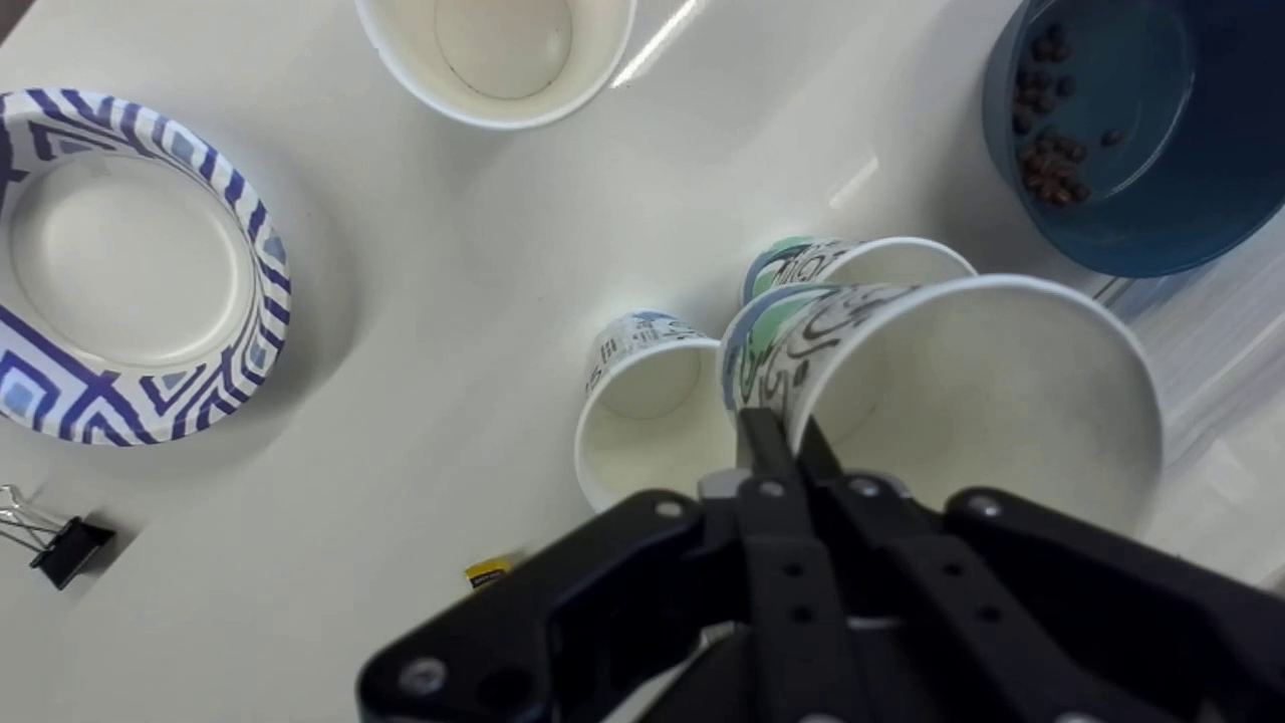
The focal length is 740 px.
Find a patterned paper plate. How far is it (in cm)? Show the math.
Pixel: (145, 272)
Edges: (145, 107), (145, 443)
Size in pixels = 443 - 107 = 336 px
Real size ~ 14.5 cm
Distance = focal length * real size / size in pixels = 740 * 14.5 / 336 = 31.9 cm
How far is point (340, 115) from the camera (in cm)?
33.7
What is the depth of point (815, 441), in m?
0.149
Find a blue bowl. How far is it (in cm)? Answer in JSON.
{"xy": [1176, 61], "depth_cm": 38.9}
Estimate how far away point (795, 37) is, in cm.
35.9
